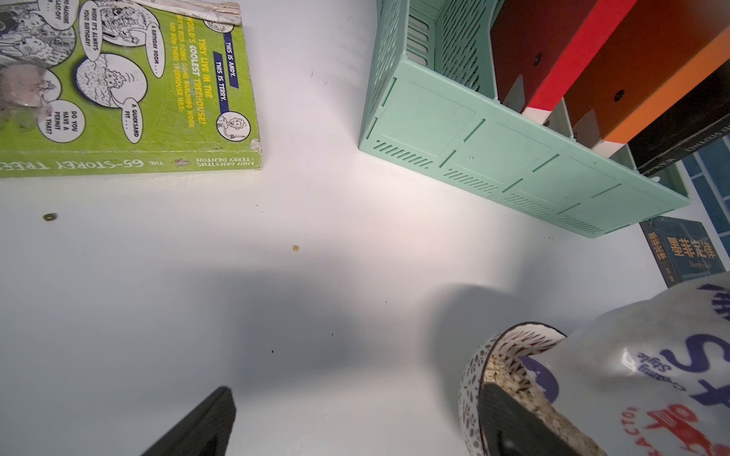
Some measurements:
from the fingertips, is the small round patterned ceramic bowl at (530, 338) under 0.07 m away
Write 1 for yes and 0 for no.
0
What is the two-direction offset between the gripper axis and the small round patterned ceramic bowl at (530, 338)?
0.125 m right and 0.051 m down
